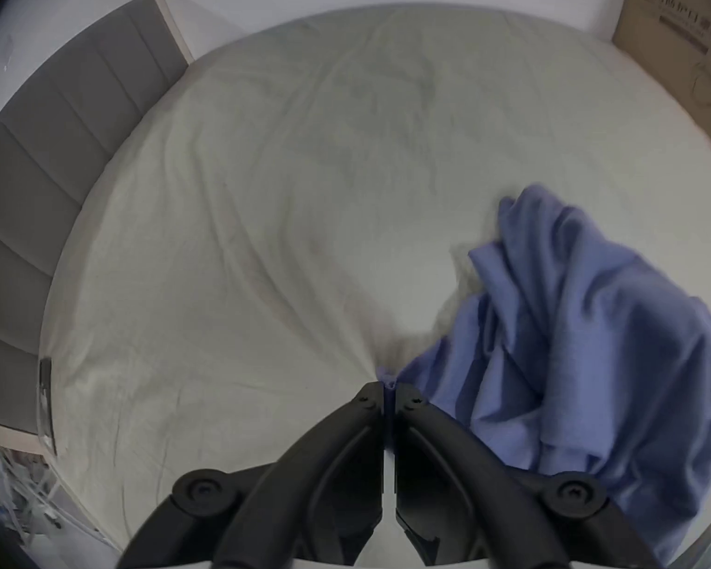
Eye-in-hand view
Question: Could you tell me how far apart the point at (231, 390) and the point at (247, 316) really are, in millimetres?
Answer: 51 millimetres

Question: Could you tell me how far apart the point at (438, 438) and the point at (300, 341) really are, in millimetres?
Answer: 110 millimetres

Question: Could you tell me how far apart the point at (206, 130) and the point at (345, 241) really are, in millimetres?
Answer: 294 millimetres

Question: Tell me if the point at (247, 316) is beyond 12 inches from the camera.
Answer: no

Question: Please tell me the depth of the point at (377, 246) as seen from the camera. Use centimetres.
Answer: 17.2 centimetres

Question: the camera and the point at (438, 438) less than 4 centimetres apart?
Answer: no

